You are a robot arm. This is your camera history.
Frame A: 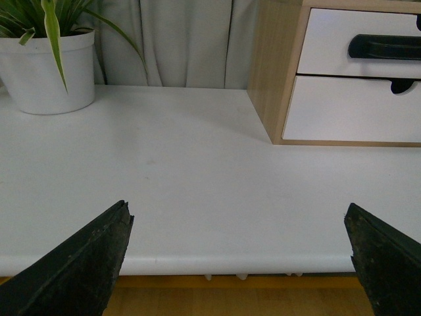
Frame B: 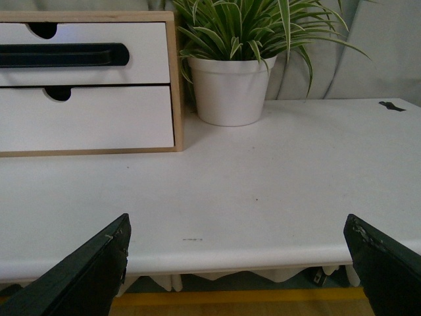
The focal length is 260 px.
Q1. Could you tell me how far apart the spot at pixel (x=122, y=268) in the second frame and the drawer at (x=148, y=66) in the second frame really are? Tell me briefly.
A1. About 32.5 cm apart.

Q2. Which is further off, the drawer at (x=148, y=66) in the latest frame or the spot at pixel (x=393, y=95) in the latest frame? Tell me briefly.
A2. the spot at pixel (x=393, y=95) in the latest frame

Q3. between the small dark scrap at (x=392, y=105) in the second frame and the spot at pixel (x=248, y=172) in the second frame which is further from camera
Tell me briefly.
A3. Probably the small dark scrap at (x=392, y=105) in the second frame.

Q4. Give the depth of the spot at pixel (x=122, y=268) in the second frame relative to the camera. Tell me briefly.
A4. The depth is 9.3 cm.

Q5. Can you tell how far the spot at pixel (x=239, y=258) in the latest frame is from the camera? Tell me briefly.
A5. 26.5 cm, roughly.

